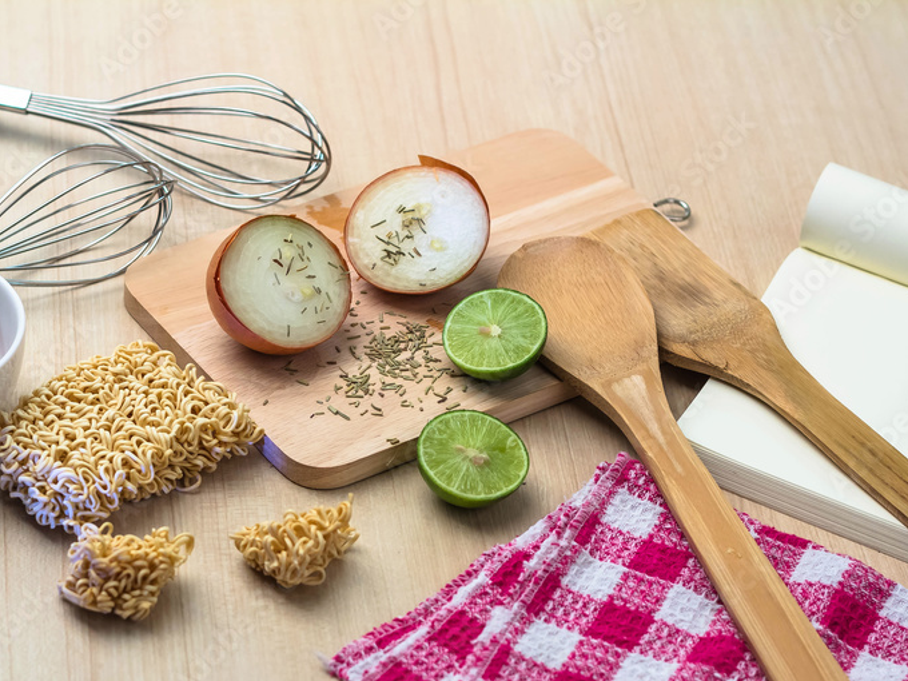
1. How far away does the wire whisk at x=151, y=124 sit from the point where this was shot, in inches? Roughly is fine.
34in.
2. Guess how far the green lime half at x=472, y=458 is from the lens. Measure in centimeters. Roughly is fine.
70cm.
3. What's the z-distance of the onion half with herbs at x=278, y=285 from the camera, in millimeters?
735mm.
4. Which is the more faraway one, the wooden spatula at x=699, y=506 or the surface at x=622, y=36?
The surface at x=622, y=36.
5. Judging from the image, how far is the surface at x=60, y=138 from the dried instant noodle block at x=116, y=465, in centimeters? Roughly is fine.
24cm.
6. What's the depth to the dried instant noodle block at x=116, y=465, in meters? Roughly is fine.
0.68m.
